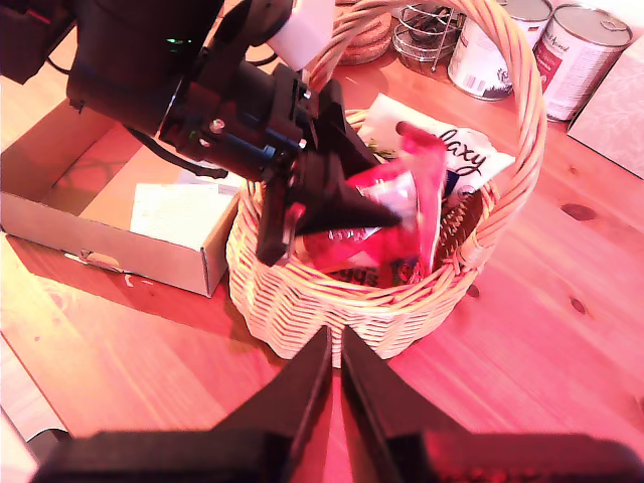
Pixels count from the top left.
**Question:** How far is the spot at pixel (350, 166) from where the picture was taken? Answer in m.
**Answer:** 0.311 metres

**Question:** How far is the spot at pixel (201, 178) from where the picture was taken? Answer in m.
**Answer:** 0.477 metres

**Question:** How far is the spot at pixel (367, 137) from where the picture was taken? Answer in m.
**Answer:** 0.363 metres

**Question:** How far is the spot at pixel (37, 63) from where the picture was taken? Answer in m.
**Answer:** 0.211 metres

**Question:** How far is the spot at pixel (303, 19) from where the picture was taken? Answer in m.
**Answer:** 0.198 metres

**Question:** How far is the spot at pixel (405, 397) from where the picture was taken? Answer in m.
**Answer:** 0.089 metres

